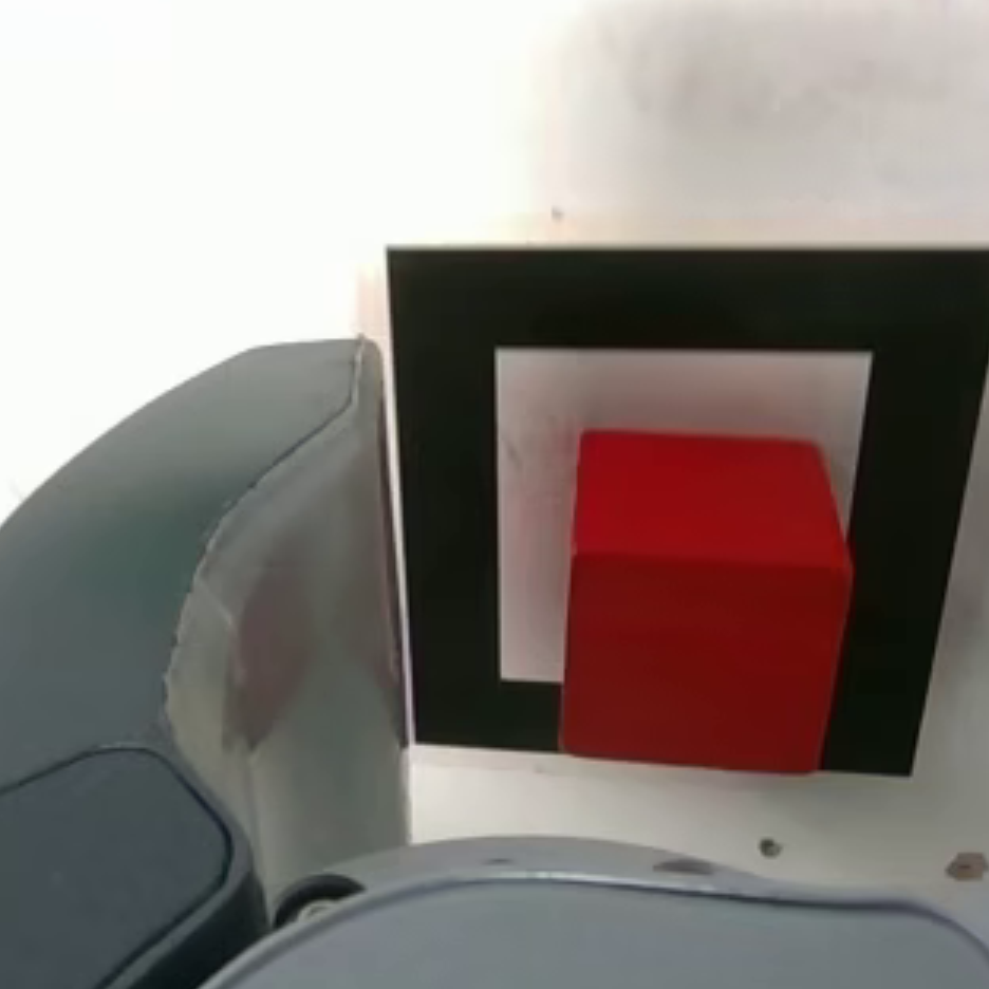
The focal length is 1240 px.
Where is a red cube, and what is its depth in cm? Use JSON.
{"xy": [708, 543], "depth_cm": 18.3}
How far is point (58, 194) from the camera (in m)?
0.213
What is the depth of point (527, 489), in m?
0.224
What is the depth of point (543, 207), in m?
0.200
